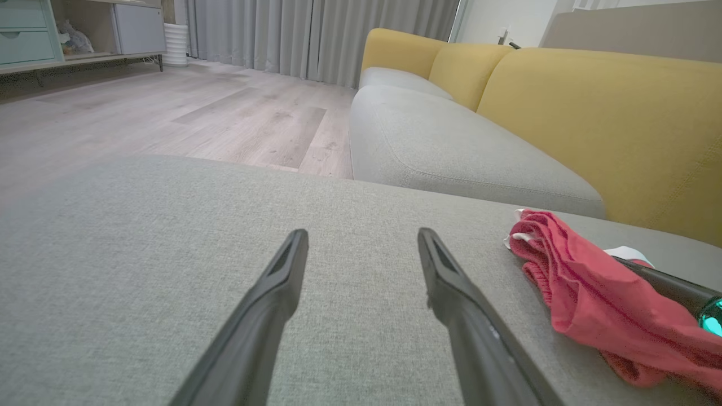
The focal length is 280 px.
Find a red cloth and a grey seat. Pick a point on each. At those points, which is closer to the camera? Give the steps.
Red cloth: pixel (612, 313), depth ~ 16.0 cm
Grey seat: pixel (139, 246), depth ~ 19.9 cm
Comparison: 16.0 < 19.9
Answer: red cloth
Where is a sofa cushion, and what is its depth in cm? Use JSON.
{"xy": [430, 147], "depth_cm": 62.6}
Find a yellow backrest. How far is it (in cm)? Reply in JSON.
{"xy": [617, 111], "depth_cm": 70.0}
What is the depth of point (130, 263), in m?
0.18
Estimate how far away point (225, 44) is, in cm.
314.9
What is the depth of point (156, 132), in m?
1.26
